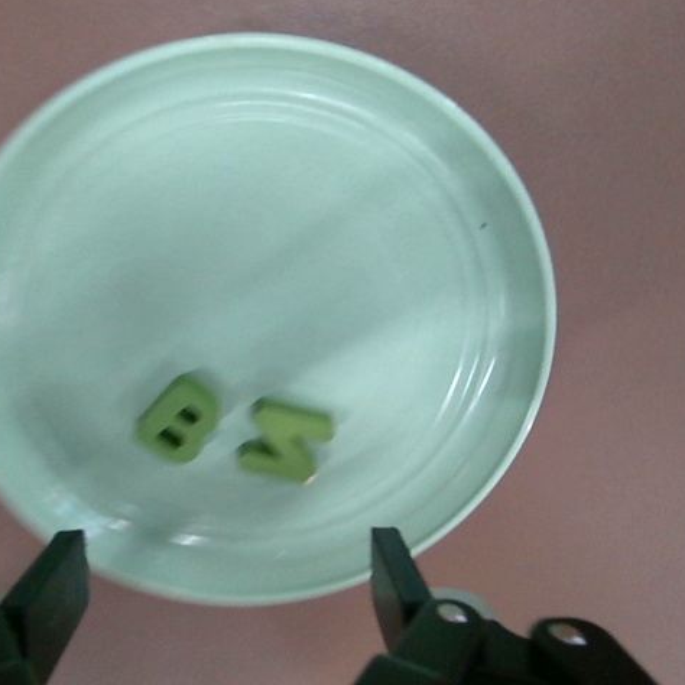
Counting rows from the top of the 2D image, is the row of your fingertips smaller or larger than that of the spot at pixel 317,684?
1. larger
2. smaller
2.
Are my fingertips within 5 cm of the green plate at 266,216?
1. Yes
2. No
2.
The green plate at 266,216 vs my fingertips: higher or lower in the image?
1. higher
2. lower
1.
